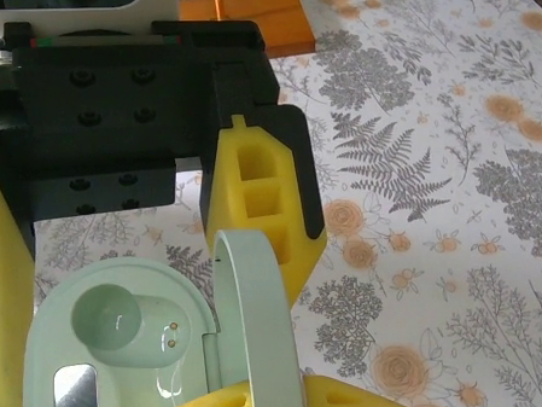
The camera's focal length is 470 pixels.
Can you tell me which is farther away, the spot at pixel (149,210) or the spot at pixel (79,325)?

the spot at pixel (149,210)

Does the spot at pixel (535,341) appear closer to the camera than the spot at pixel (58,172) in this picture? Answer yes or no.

no

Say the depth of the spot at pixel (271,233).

12.7 cm

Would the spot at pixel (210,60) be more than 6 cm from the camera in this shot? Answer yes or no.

yes

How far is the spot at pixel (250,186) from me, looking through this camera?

12.8 cm

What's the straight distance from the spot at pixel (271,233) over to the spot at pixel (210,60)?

5.7 cm

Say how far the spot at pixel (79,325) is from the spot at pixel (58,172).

6.9 cm

